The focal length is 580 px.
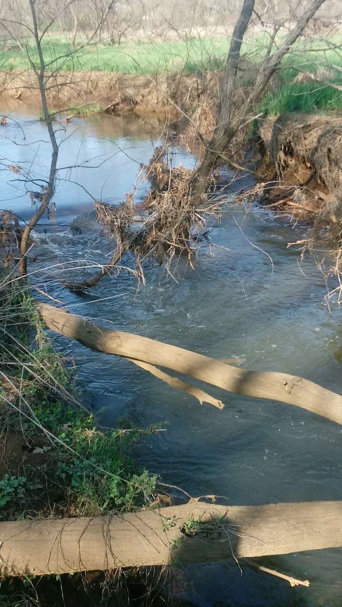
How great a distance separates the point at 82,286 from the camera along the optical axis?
7469 mm

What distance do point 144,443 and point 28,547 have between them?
178 centimetres

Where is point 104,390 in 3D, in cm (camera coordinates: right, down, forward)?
(-61, 80, 538)

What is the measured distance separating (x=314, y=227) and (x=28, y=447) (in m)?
7.17

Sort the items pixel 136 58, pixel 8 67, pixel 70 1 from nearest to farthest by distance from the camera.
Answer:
pixel 70 1
pixel 8 67
pixel 136 58

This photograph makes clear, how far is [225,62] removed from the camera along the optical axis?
12089 millimetres

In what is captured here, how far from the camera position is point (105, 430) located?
14.3 feet

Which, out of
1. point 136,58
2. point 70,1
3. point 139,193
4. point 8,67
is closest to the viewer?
point 70,1

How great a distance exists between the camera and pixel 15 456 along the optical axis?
363 cm

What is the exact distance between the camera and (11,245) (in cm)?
767

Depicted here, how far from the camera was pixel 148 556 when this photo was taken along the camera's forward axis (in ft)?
9.60

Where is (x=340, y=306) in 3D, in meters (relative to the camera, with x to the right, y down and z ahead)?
(2.07, 0.04, 7.04)

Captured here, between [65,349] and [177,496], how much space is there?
2575mm

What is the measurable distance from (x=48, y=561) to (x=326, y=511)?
4.59 feet

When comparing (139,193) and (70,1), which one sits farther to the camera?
(139,193)

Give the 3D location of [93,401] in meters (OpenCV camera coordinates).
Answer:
(-0.68, 0.87, 5.17)

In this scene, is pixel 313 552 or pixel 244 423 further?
pixel 244 423

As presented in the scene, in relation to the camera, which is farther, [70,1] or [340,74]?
[340,74]

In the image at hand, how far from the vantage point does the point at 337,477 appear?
4281mm

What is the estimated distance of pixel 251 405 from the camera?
5.15m

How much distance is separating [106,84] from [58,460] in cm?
1717

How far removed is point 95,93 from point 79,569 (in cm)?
1644

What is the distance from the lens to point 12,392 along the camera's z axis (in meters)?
4.08
